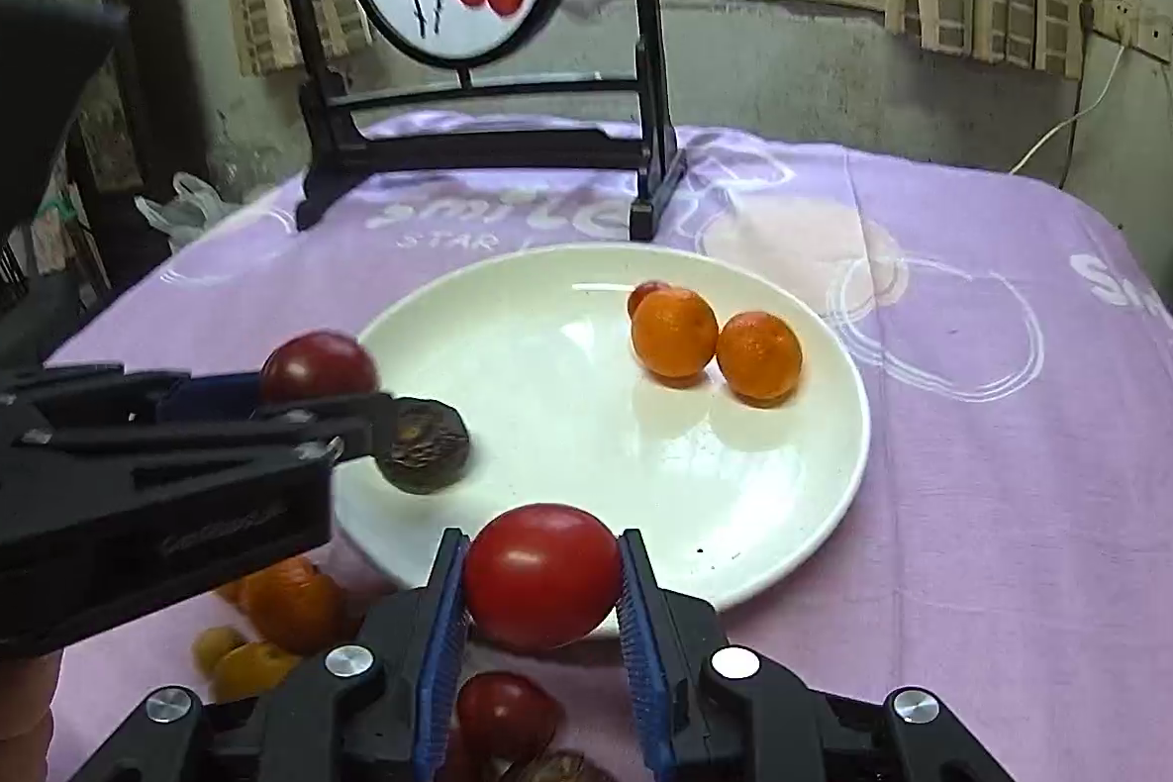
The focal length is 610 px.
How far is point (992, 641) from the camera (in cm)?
17.2
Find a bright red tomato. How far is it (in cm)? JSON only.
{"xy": [541, 576], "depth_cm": 10.5}
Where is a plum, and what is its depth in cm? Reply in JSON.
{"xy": [319, 365], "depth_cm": 16.7}
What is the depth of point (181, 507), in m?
0.081
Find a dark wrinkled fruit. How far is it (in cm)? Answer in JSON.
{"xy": [428, 442], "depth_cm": 26.2}
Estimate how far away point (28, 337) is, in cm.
134.2
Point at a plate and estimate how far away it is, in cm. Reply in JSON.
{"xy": [541, 363], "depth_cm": 33.3}
